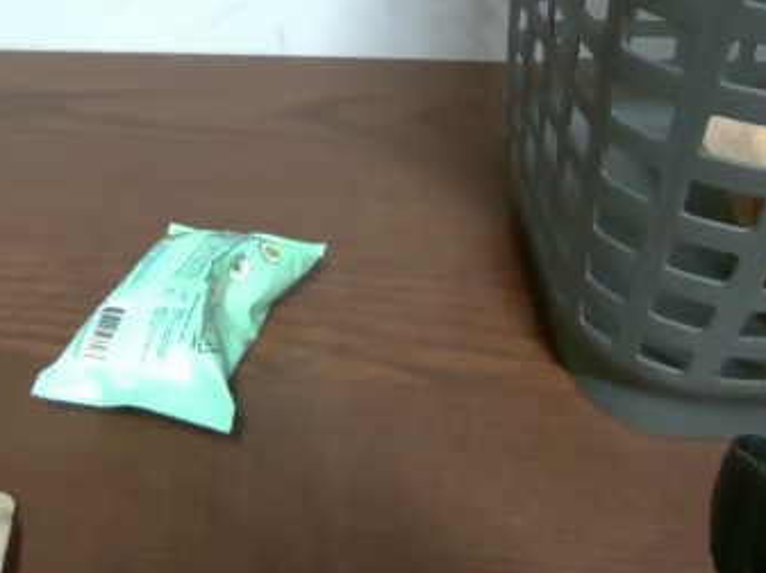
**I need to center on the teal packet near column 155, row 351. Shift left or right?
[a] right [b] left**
[b] left

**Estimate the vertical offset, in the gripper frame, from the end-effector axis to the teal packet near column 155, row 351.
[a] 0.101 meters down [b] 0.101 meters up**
[a] 0.101 meters down

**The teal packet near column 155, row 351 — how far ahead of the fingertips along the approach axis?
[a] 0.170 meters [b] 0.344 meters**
[a] 0.170 meters

